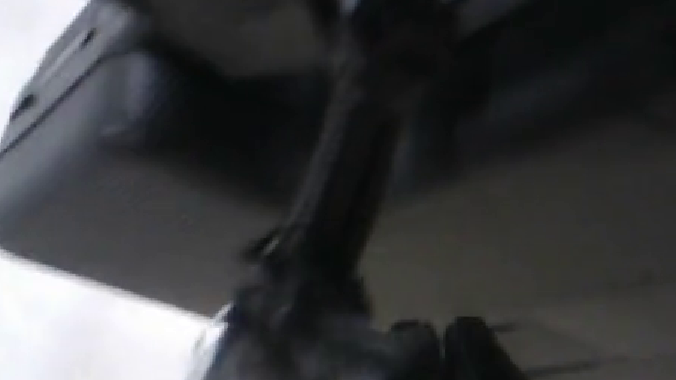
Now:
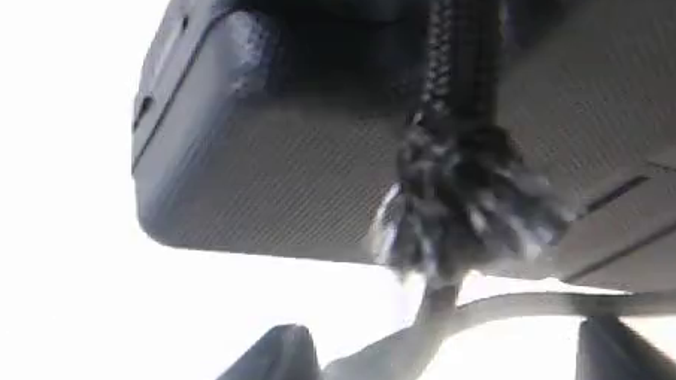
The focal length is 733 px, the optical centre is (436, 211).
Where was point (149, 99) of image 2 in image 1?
[34, 97]
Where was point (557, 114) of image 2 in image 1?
[440, 250]
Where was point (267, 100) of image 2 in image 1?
[139, 154]
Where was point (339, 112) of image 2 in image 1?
[215, 186]
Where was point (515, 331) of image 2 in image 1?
out of view
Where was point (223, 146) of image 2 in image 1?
[83, 180]
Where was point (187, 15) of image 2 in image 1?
[93, 30]
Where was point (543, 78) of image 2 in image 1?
[432, 217]
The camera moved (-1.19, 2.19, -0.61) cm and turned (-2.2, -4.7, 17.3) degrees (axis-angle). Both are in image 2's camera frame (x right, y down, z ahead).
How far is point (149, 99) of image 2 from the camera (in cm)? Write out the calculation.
In image 1: (34, 97)
Lens distortion: small
Without the rotation = (34, 97) rotated by (2.2, 4.7, -17.3) degrees = (88, 185)
Shift in y = 185 - 99 = 86 px
Pixels from centre = 185 - 211 = -26 px
Depth = (focal length · move down - pixels from centre · move ahead) / shift = (733 · 2.19 - (-26) · (-0.61)) / 86 = (1605.27 - 15.86) / 86 = 1589.41 / 86 = 18.5 cm
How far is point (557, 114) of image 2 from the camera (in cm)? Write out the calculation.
In image 1: (440, 250)
Lens distortion: small
Without the rotation = (440, 250) rotated by (2.2, 4.7, -17.3) degrees = (507, 210)
Shift in y = 210 - 114 = 96 px
Pixels from centre = 210 - 211 = -1 px
Depth = (focal length · move down - pixels from centre · move ahead) / shift = (733 · 2.19 - (-1) · (-0.61)) / 96 = (1605.27 - 0.61) / 96 = 1604.66 / 96 = 16.7 cm
